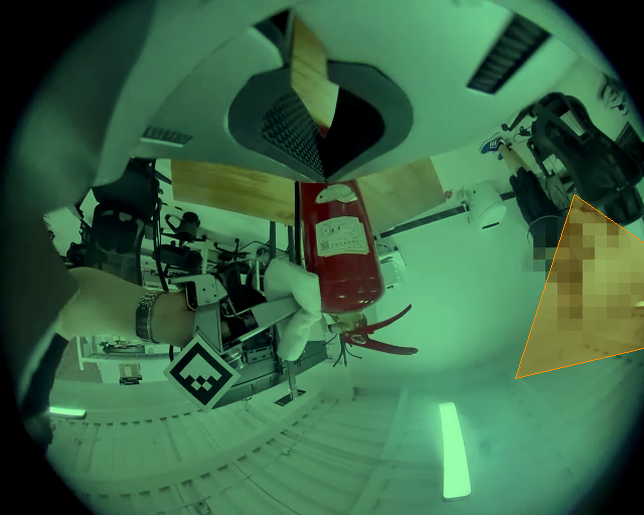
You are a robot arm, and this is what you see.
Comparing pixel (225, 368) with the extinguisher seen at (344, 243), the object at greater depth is the extinguisher seen at (344, 243).
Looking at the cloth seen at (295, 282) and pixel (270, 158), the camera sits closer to pixel (270, 158).
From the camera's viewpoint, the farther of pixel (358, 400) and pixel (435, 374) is pixel (358, 400).
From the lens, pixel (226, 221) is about 165cm away.
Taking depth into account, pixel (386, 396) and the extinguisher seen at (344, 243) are 314cm apart.
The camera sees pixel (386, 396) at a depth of 202cm.
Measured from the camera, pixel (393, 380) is 202cm away.
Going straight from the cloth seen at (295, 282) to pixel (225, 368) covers 13cm.
